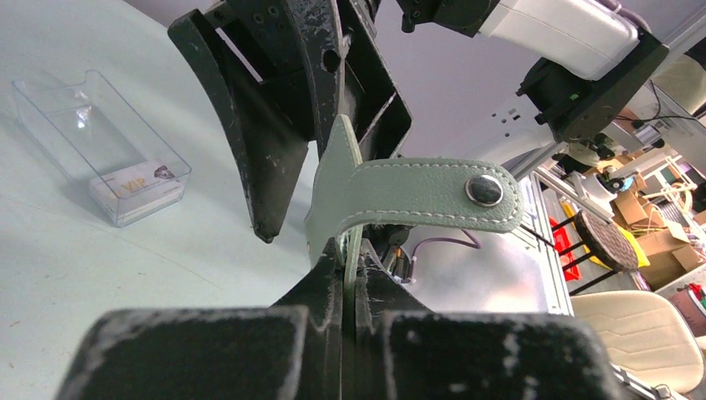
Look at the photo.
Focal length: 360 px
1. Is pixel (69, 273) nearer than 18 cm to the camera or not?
no
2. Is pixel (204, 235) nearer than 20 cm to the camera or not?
no
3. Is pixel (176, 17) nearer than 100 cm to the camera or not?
yes
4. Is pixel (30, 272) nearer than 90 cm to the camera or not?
yes
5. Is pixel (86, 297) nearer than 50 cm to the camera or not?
yes
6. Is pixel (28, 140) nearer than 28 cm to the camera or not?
no
